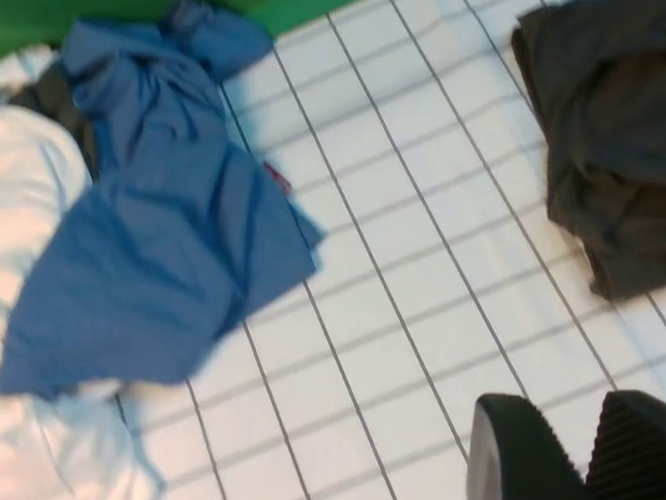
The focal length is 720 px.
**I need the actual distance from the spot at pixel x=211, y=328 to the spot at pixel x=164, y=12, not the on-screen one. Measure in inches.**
9.3

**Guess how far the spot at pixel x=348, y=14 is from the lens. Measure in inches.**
22.5

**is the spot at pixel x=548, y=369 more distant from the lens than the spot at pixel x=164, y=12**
No.

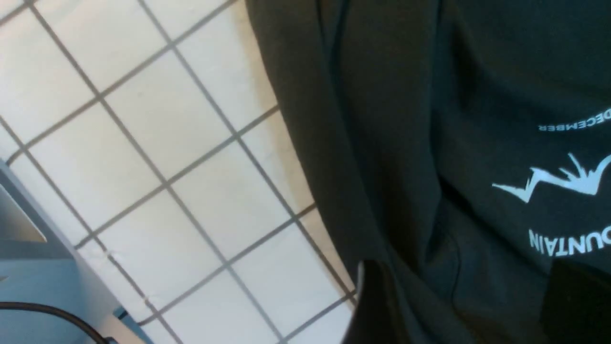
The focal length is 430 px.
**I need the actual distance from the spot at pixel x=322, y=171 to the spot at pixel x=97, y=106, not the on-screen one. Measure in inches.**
4.1

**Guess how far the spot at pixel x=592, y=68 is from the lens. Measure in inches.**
7.8

